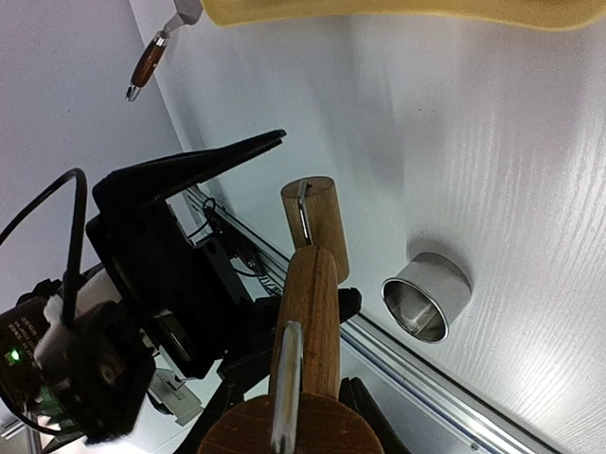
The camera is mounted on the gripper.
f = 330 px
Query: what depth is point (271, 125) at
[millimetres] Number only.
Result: 302
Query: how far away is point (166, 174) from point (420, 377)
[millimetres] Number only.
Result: 314
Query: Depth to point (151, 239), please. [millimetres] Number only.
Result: 149
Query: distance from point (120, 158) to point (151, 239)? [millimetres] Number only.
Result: 538
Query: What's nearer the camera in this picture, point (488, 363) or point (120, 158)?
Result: point (488, 363)
